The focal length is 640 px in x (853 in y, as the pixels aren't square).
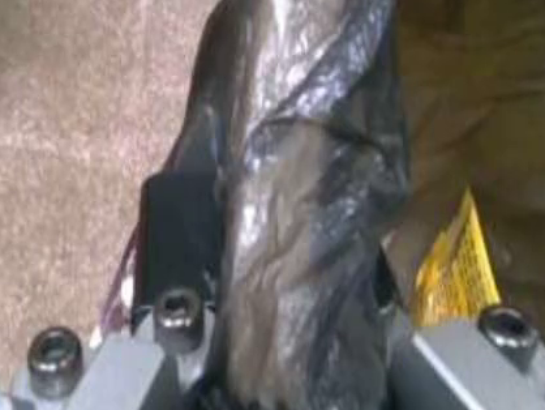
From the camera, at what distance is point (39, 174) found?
1.885ft

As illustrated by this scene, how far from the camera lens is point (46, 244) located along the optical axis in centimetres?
54.3

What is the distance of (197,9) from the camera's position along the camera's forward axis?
0.731 m

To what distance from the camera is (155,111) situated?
64.3cm

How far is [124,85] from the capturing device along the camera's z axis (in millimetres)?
649

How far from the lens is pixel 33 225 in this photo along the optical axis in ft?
1.803

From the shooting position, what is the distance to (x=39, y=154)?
23.05 inches

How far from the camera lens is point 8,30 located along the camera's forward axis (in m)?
0.645
